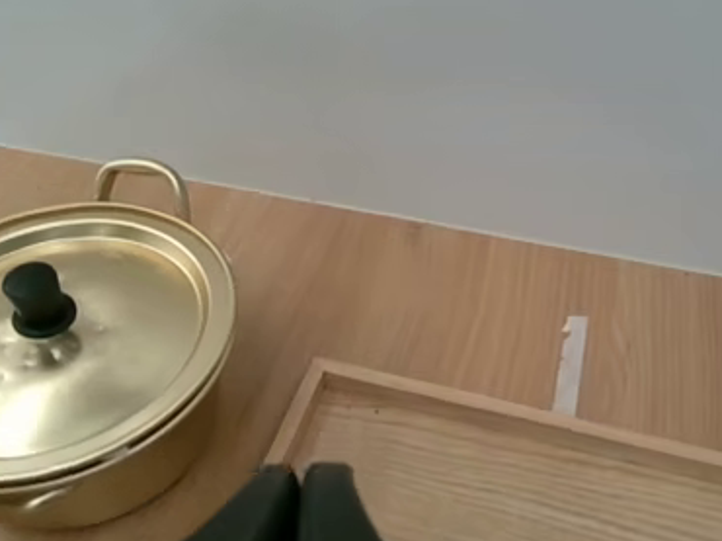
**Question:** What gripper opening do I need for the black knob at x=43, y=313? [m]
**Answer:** 0.022 m

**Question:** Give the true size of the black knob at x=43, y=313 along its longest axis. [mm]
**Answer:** 34 mm

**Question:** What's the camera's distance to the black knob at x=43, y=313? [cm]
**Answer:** 32.7 cm

